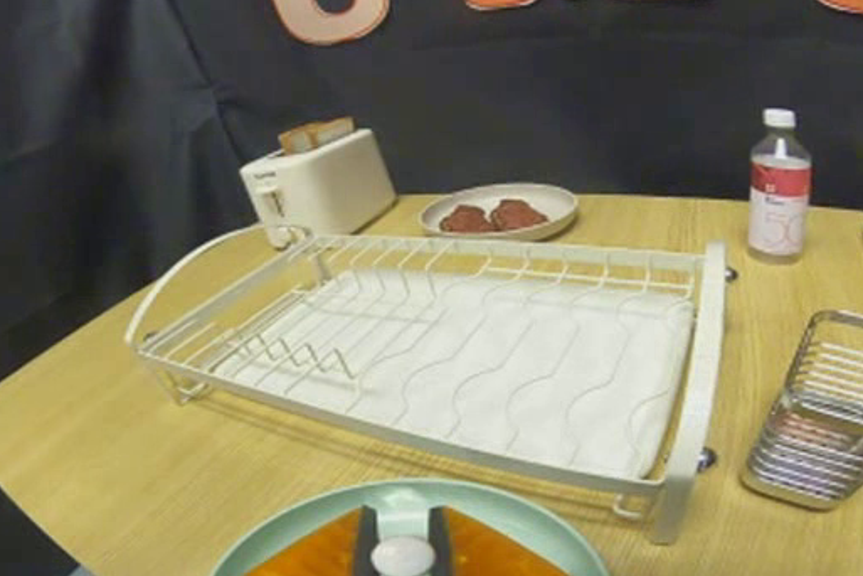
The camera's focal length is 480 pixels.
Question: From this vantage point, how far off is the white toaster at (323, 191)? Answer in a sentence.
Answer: The distance from the camera to the white toaster at (323, 191) is 0.681 metres.

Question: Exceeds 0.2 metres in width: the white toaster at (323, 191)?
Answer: No.

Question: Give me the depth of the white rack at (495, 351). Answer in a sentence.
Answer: The z-distance from the camera to the white rack at (495, 351) is 0.396 metres.

